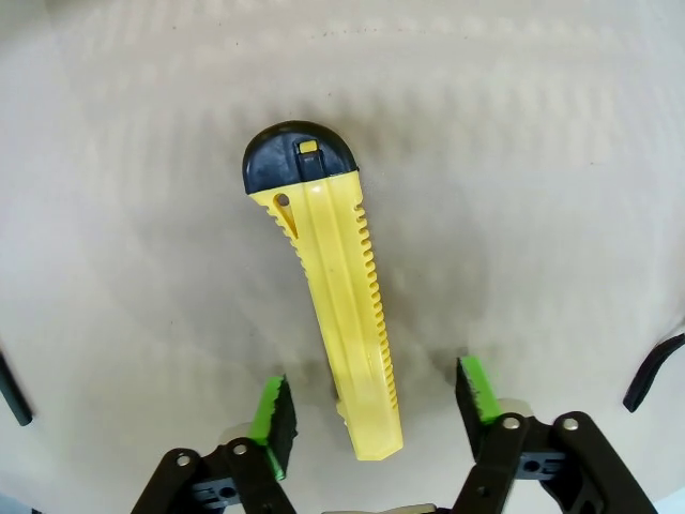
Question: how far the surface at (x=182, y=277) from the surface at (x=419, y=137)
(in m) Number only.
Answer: 0.104

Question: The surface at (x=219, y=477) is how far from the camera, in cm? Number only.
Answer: 9.0

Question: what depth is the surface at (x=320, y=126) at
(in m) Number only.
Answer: 0.118

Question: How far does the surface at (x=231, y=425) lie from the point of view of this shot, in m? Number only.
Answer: 0.166

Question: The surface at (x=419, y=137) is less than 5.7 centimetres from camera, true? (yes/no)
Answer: No

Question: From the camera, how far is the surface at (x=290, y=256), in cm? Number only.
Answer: 14.1

